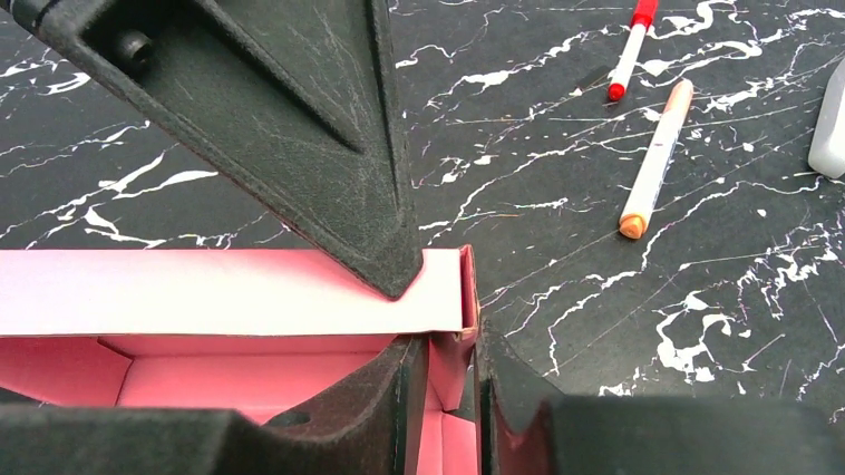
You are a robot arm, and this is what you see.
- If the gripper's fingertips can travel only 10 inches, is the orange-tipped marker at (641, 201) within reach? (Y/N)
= Y
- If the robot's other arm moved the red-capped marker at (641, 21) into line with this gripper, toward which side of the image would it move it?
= left
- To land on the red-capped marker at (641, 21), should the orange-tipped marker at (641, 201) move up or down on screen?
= up
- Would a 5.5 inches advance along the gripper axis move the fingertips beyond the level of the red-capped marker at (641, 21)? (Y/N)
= N
